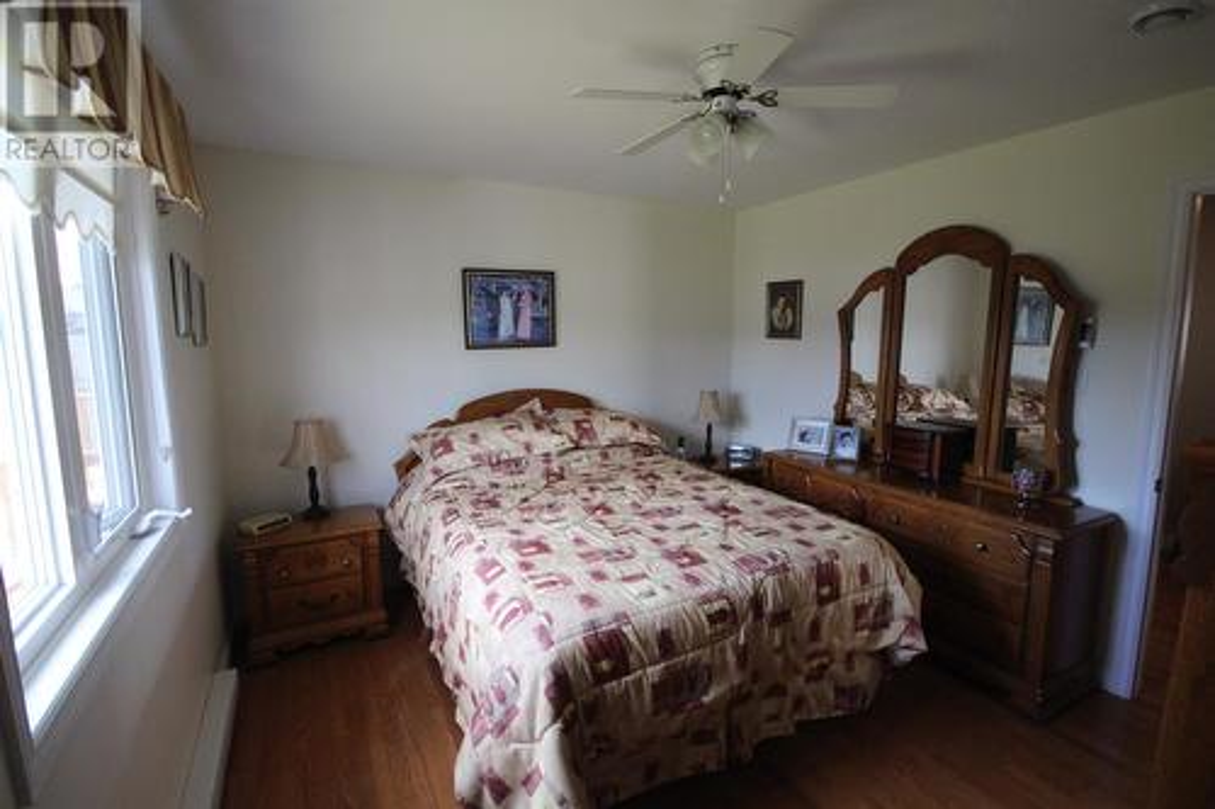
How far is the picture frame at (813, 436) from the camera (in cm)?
348.4
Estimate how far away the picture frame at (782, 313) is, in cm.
380.3
